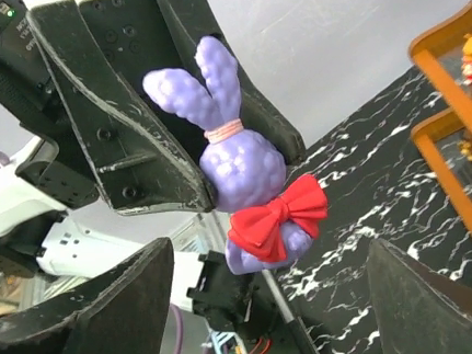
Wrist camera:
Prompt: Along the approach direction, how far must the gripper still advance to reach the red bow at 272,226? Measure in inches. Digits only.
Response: 0.4

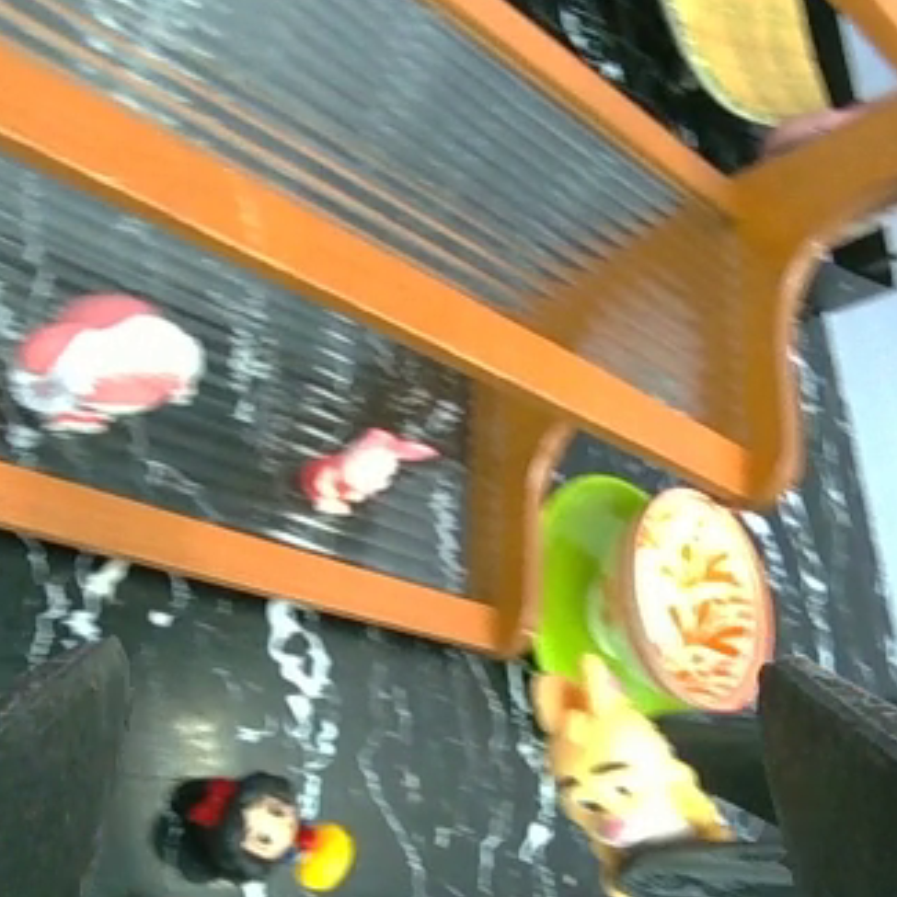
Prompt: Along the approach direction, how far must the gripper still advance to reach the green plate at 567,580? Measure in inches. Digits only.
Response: 10.2

